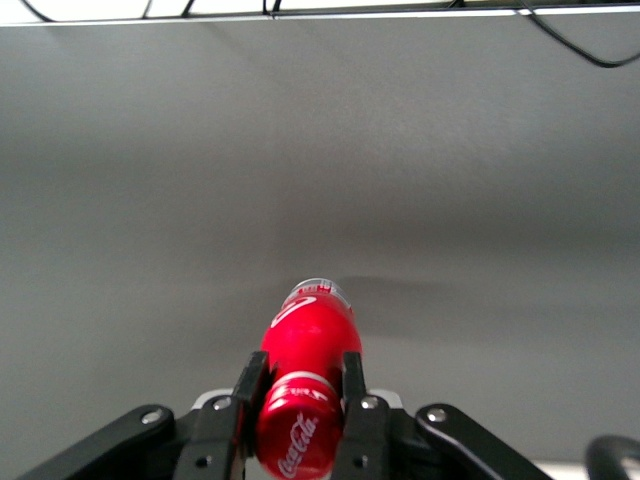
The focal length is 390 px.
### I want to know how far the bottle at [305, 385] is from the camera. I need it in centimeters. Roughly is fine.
12 centimeters.

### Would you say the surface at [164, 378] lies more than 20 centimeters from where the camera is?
Yes.

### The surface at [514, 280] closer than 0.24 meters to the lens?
No.

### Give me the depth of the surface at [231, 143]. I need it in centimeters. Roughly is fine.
32 centimeters.

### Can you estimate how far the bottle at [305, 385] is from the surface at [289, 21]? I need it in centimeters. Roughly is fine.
30 centimeters.

